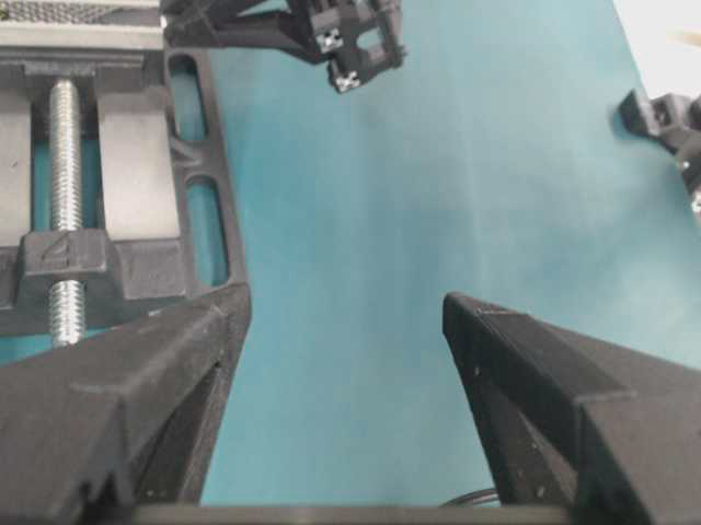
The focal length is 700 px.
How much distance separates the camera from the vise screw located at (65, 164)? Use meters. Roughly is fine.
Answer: about 0.32 m
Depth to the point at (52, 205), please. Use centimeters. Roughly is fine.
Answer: about 31 cm
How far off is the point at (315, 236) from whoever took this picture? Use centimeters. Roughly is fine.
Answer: about 39 cm
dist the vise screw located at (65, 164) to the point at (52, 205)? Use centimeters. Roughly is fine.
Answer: about 2 cm
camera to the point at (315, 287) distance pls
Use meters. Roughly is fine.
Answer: about 0.37 m
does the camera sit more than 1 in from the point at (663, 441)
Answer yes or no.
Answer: yes
